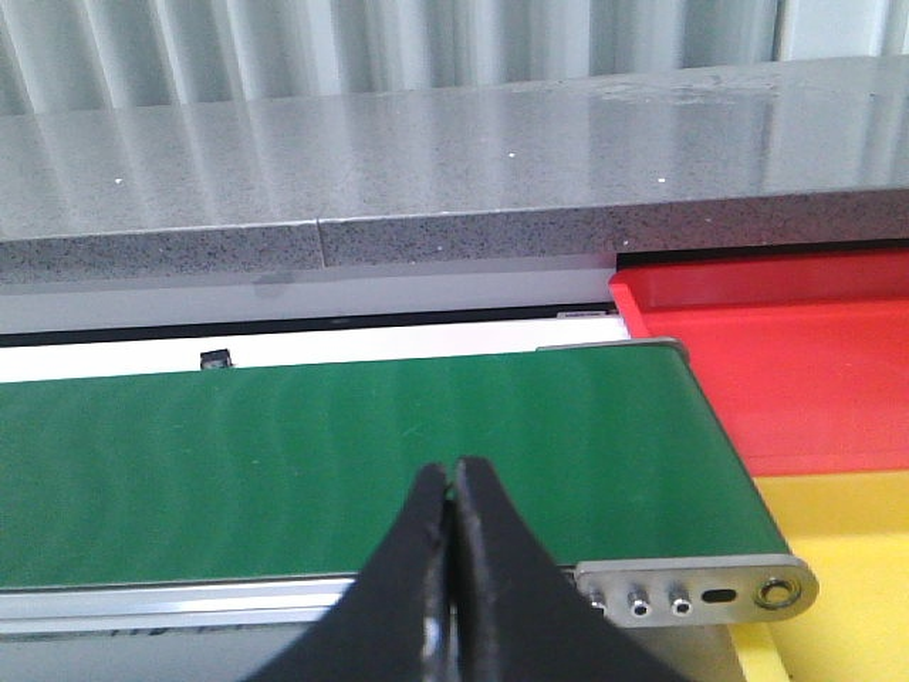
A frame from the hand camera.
Input: I'm trying to aim at the yellow tray @ (844, 522) — tell me the sideways and up/down shift. I need it in centimetres. Format: JSON Count right and down as positive.
Output: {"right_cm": 18.0, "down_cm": 13.1}
Input: Please report the distance between the fingertips and the red tray @ (797, 340). I need it in centimetres. Format: JSON
Output: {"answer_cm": 44.9}
Input: Find the depth of the yellow tray @ (844, 522). I need it in centimetres. Format: JSON
Output: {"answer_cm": 33.0}
